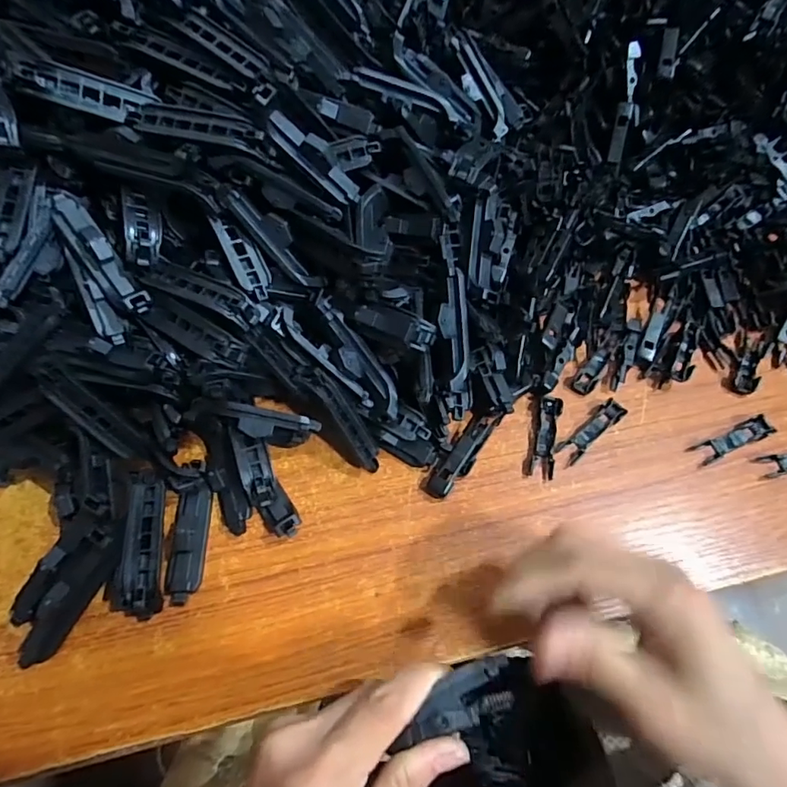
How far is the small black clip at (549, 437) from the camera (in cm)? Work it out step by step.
Endpoints: (555, 397), (543, 478)
Actual span ≈ 5.2 cm
Apparent span = √((555 - 543)² + (478 - 397)²) = 82 px
Focal length ≈ 500 px
Distance from the camera = focal length · actual span / apparent span = 500 · 5.2 / 82 = 31.7 cm
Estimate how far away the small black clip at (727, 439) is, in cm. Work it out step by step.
Endpoints: (686, 451), (764, 415)
Actual span ≈ 5.4 cm
Apparent span = √((764 - 686)² + (451 - 415)²) = 86 px
Distance from the camera = focal length · actual span / apparent span = 500 · 5.4 / 86 = 31.4 cm
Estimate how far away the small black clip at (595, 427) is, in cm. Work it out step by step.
Endpoints: (554, 454), (613, 398)
Actual span ≈ 5.1 cm
Apparent span = √((613 - 554)² + (454 - 398)²) = 81 px
Distance from the camera = focal length · actual span / apparent span = 500 · 5.1 / 81 = 31.5 cm
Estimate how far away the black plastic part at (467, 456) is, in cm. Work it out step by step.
Endpoints: (498, 413), (432, 497)
Actual span ≈ 6.6 cm
Apparent span = √((498 - 432)² + (497 - 413)²) = 107 px
Distance from the camera = focal length · actual span / apparent span = 500 · 6.6 / 107 = 30.8 cm
